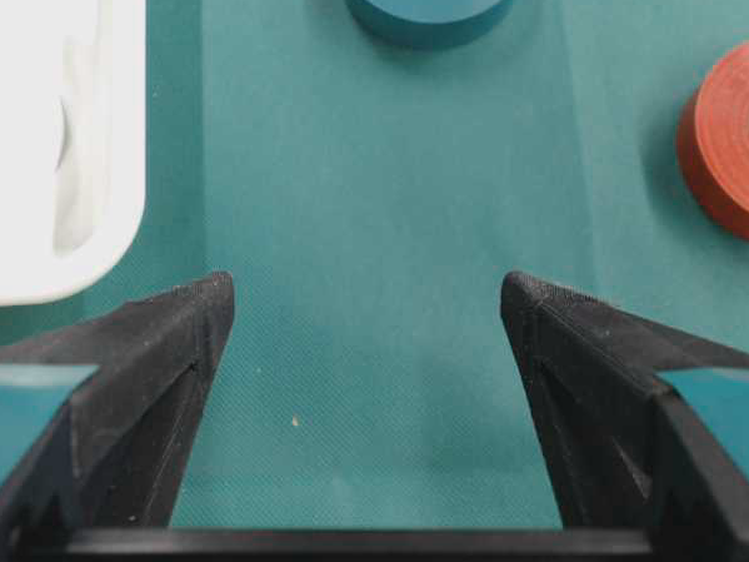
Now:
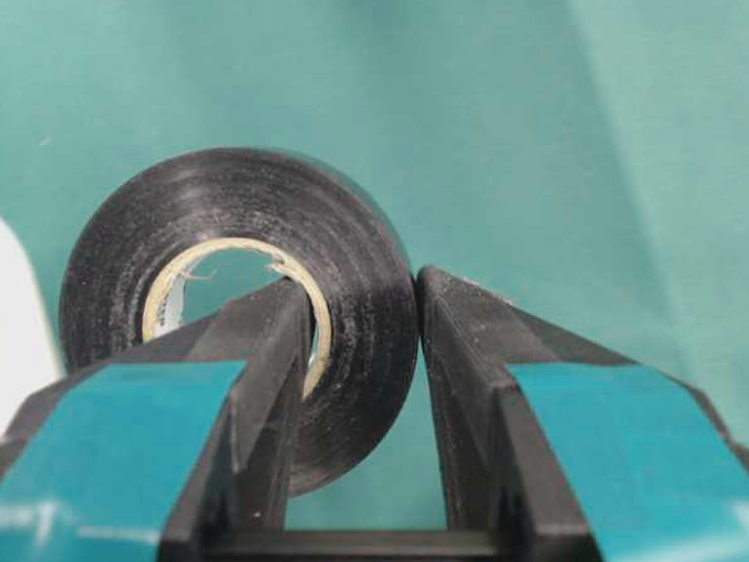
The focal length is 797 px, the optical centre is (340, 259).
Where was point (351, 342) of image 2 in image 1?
out of view
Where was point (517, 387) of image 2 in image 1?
on the gripper
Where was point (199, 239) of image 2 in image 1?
out of view
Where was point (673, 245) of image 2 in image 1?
out of view
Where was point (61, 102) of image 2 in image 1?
out of view
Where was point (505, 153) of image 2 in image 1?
out of view
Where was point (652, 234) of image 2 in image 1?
out of view
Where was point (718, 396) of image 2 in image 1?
out of view
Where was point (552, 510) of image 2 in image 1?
on the gripper
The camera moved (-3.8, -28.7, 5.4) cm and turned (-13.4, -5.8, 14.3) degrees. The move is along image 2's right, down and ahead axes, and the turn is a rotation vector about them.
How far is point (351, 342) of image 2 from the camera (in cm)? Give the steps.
Match in image 1: out of view, so can't triangulate
Estimated depth ≈ 14.4 cm
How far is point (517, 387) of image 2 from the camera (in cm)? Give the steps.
Match in image 1: it moves with the camera, so can't triangulate
Estimated depth ≈ 9.6 cm
